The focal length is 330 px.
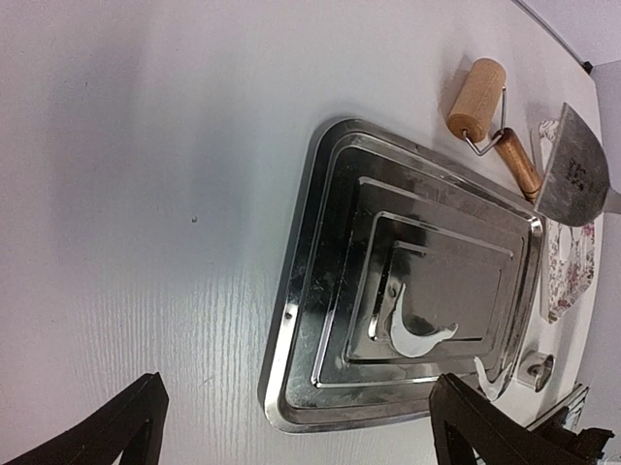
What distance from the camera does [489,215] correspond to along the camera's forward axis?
32.2 centimetres

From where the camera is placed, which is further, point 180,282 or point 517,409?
point 517,409

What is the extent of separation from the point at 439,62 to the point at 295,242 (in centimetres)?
23.7

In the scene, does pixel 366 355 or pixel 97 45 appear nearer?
pixel 97 45

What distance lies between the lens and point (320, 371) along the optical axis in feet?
0.825

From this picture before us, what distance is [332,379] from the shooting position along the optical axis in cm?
25.6

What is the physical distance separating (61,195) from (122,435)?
17.6 centimetres

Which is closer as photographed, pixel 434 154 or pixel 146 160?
pixel 146 160

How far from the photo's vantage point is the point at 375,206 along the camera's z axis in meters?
0.263

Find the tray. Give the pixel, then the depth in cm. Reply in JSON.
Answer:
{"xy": [291, 320], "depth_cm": 23.5}

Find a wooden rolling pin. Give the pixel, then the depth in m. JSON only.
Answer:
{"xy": [477, 97], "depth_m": 0.267}

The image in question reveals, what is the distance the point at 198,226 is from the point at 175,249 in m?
0.022

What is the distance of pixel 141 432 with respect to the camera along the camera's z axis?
77 mm

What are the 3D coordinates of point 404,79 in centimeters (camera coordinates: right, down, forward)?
(9.3, -13.4, 27.2)

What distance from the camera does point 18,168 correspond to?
163 millimetres

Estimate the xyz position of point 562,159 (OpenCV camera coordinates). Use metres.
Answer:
(0.191, -0.049, 0.187)

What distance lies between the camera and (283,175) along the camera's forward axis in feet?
0.768

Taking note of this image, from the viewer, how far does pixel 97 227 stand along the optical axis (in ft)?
0.616

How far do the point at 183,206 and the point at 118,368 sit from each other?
12.5cm
